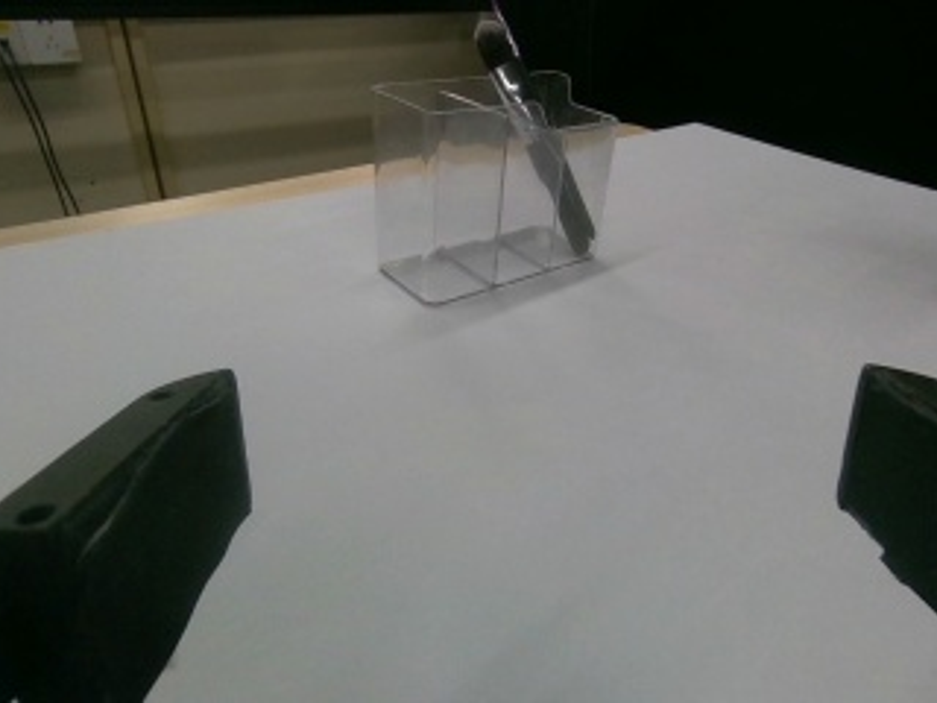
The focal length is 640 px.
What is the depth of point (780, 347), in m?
0.325
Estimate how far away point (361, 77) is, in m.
1.606
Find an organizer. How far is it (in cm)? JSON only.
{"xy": [490, 180], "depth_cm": 31.7}
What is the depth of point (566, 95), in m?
0.379
